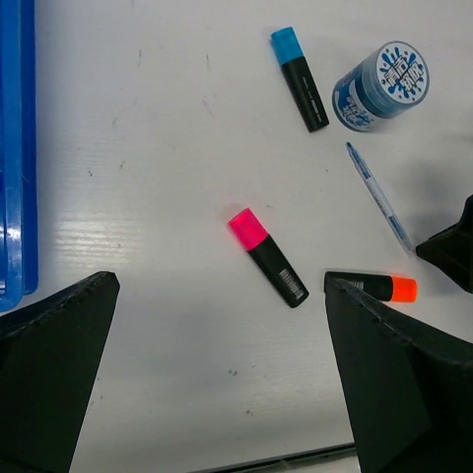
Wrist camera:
(1) how long is the thing, the pink-capped highlighter near (246,227)
(in inches) Format: JSON
Solution: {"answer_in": 4.1}
(2) How wide must the gripper open to fit around the pink-capped highlighter near (246,227), in inches? Format: JSON
Solution: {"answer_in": 1.0}
(3) Tell me which of the pink-capped highlighter near (246,227) and the blue pen near (377,194) is more distant from the lens. Format: JSON
Solution: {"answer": "blue pen"}
(4) Find the distance between the orange-capped highlighter near (384,288) and the camera. (in inches) Format: JSON
Solution: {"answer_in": 15.6}
